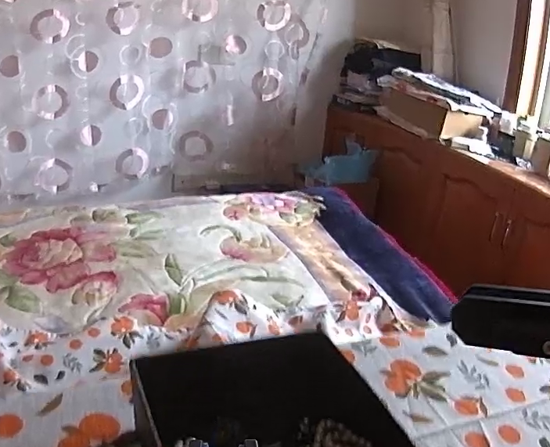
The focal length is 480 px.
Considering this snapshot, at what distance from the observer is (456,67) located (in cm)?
209.7

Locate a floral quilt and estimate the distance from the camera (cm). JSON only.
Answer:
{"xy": [69, 265], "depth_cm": 99.4}

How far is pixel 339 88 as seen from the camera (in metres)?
2.326

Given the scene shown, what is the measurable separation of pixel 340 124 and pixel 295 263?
1.309m

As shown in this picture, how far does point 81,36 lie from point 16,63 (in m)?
0.277

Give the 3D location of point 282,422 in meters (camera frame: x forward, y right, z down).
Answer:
(0.295, 0.006, 0.129)

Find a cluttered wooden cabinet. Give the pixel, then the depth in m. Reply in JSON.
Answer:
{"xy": [499, 187], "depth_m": 1.498}

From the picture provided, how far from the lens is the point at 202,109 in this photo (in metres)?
2.081

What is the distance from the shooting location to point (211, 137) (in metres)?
2.141

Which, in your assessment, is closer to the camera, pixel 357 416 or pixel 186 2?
pixel 357 416

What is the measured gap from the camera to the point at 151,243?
1128mm

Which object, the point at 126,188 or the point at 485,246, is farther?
the point at 126,188

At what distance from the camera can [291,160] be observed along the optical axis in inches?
91.46

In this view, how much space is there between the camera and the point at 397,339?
40.6 cm

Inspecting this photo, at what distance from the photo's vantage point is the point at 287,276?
106.3 centimetres

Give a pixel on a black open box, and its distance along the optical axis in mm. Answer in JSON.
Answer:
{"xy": [307, 387], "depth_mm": 302}

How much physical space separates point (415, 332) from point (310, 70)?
6.534 feet

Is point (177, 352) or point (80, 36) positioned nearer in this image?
point (177, 352)

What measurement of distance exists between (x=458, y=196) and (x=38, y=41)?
169.0cm

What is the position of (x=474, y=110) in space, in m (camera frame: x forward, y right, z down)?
(1.742, 0.773, -0.470)
